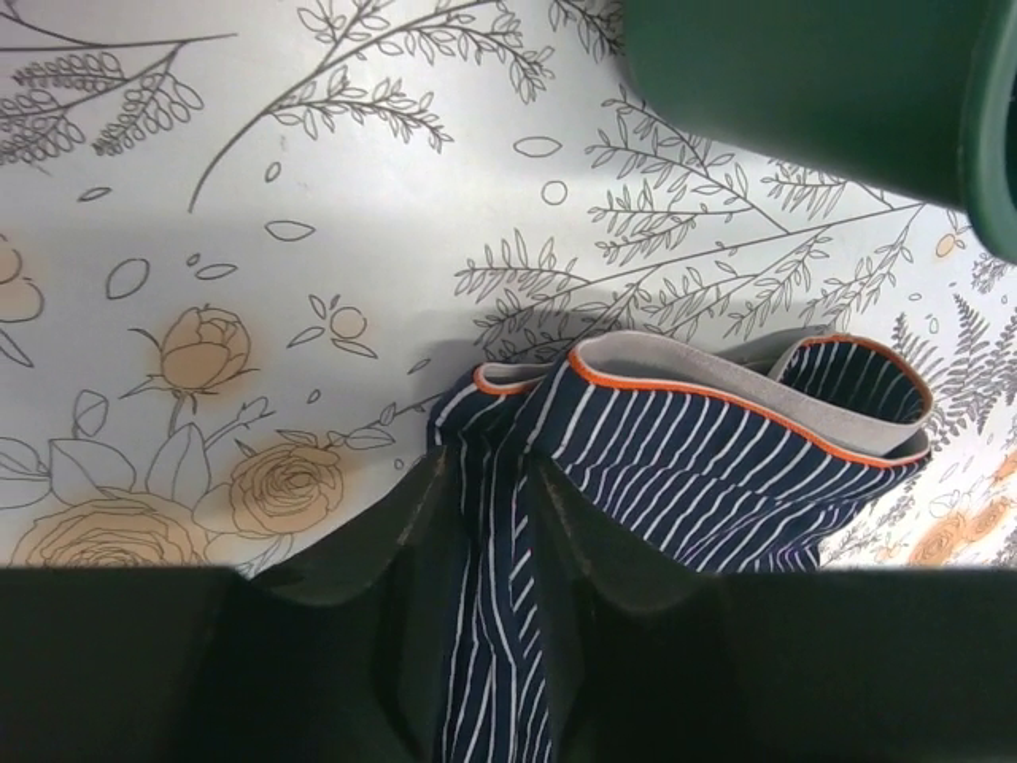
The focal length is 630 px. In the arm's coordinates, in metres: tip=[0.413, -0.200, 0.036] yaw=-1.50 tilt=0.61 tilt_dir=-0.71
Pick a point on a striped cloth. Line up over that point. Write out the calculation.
Striped cloth: pixel (715, 472)
Going straight down, the gripper lands at: (490, 462)
Offset right in the picture ~ 0.060 m
Offset up in the picture ~ -0.011 m
Picture right, in the arm's axes = (cos(yaw), sin(yaw)) = (cos(-1.50), sin(-1.50)) = (0.071, -0.997)
Picture up, in the arm's axes = (-sin(yaw), cos(yaw)) = (0.997, 0.071)
Move = offset right * picture right + offset up * picture up = 0.060 * (0.071, -0.997) + (-0.011) * (0.997, 0.071) = (-0.007, -0.061) m
New position = tip + move = (0.413, -0.200) + (-0.007, -0.061) = (0.406, -0.261) m
Length of the move = sqrt((-0.007)**2 + (-0.061)**2) = 0.061 m
Lined up before moving (within 0.02 m)? 0.061 >= 0.02, so no
